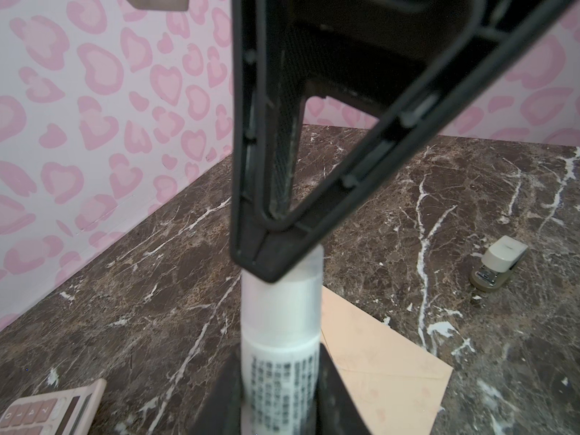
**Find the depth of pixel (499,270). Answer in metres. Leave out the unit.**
0.259

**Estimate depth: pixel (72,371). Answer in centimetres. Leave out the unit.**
28.4

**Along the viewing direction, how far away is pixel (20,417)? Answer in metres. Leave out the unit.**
0.238

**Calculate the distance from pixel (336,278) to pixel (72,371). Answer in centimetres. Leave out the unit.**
34.3

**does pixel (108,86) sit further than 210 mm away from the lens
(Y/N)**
Y

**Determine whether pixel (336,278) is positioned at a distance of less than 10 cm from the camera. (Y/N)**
N

